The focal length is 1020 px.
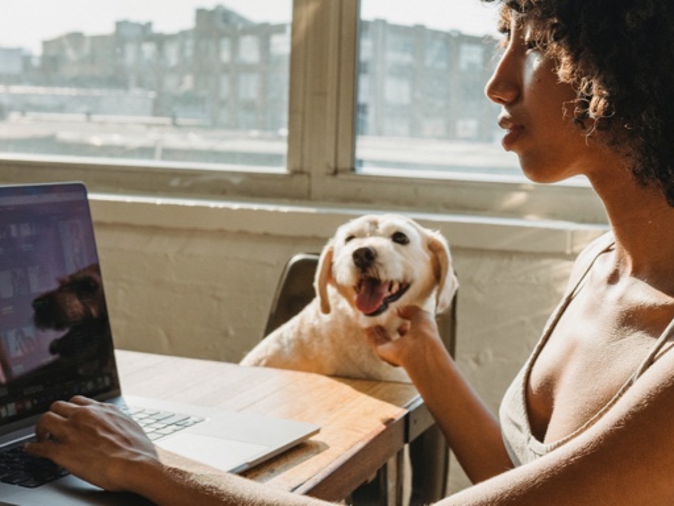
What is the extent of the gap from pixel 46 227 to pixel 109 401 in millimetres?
250

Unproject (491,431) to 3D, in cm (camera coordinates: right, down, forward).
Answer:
(22, 25, 142)

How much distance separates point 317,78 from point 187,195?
0.53 m

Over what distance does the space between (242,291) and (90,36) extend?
103 centimetres

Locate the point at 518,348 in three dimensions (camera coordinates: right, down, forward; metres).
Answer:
(0.45, 0.24, 2.52)

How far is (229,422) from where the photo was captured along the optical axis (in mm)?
1301

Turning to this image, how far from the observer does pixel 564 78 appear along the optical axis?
1.10m

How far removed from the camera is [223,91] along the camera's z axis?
305cm

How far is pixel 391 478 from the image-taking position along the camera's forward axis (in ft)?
5.14

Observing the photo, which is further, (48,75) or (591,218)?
(48,75)

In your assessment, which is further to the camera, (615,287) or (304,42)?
(304,42)

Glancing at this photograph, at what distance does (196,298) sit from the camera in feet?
9.34

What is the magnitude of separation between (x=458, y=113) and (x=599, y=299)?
5.23 feet

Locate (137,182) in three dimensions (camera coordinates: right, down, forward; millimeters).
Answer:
(-603, -213, 3112)

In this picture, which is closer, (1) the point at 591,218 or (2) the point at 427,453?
(2) the point at 427,453

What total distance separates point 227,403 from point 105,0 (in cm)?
206

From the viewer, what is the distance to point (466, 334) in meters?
2.56

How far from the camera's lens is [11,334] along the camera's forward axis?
120cm

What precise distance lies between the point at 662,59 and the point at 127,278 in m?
2.15

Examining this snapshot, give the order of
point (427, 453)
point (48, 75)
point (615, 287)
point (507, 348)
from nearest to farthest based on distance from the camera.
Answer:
point (615, 287) → point (427, 453) → point (507, 348) → point (48, 75)

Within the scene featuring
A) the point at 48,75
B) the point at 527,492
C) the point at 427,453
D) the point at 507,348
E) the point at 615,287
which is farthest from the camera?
the point at 48,75

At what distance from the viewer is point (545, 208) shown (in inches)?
105

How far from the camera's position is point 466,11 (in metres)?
2.73
